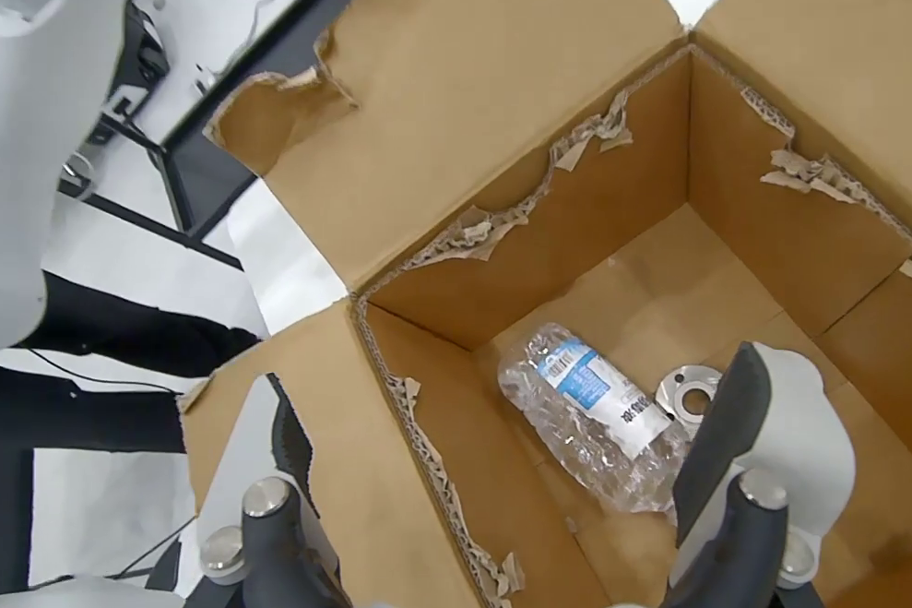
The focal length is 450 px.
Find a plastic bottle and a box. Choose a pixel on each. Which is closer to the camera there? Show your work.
Plastic bottle: pixel (601, 427), depth ≈ 29.8 cm
Box: pixel (871, 170), depth ≈ 17.7 cm
Compare the depths: 17.7 < 29.8
Closer: box
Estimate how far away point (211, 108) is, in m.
0.937
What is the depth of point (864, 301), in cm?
23.4
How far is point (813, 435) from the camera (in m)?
0.080
